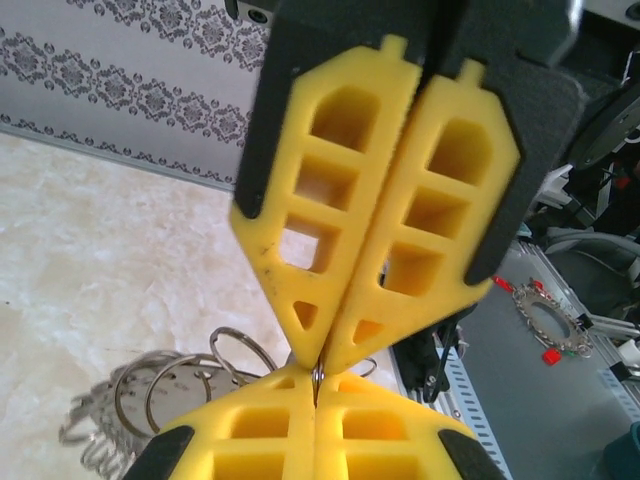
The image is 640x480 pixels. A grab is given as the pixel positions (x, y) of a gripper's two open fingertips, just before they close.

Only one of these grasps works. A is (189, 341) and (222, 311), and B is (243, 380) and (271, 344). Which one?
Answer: B

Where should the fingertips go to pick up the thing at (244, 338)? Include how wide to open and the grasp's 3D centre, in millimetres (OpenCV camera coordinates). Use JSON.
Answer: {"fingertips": [[203, 338], [271, 374]], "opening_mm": 85, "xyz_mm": [-84, 125, 432]}

